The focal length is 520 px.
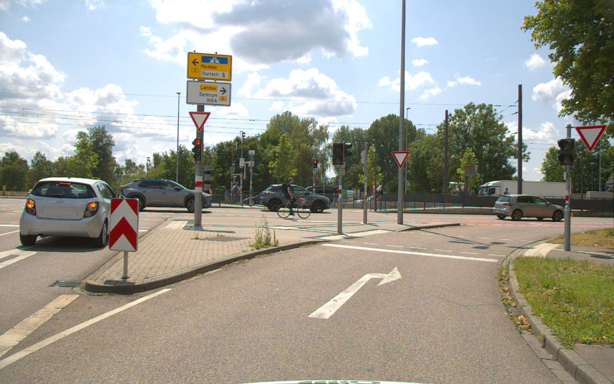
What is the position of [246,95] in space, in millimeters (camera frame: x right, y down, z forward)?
(-2521, -3427, 19829)

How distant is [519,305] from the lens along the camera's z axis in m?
7.48

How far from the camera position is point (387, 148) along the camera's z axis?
23346mm

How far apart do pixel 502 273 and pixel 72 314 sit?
8.10 m

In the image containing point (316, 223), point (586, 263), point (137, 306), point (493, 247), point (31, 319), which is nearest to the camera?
point (31, 319)

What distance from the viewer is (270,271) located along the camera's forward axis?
31.7ft

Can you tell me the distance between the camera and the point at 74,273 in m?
8.71

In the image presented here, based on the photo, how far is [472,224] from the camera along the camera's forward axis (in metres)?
25.7

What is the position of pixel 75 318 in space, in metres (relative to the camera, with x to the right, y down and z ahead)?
(-2.70, 1.42, 5.90)

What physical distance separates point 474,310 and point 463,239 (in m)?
11.1

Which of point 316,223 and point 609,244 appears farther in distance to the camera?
point 316,223

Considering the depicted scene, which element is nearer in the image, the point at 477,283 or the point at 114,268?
the point at 114,268

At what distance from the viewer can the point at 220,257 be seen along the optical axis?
10.6 meters

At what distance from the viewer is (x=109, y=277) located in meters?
7.94

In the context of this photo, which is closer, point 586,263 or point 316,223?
point 586,263

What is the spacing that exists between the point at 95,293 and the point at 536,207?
1093 inches

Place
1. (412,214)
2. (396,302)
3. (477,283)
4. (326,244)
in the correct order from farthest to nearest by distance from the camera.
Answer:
(412,214)
(326,244)
(477,283)
(396,302)

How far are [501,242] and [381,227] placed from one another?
5.44m

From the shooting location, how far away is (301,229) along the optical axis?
1969 centimetres

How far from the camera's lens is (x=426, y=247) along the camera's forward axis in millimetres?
15098

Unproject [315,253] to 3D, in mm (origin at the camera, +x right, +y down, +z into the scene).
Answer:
(91, 1497, 12519)

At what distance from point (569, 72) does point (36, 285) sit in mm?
18247

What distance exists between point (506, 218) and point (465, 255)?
698 inches
